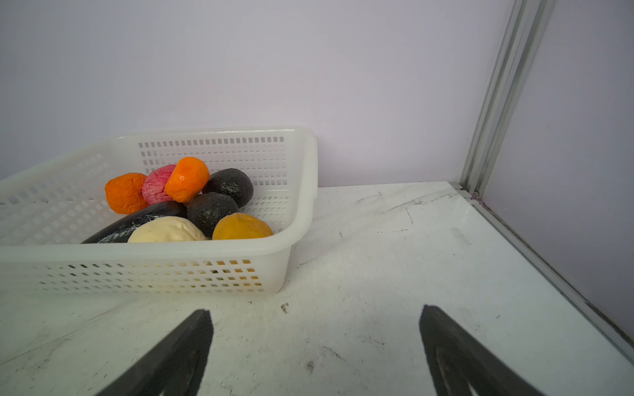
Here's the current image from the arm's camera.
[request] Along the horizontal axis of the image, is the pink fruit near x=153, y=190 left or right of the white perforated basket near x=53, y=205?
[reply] right
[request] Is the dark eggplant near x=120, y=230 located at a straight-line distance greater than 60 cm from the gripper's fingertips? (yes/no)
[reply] no
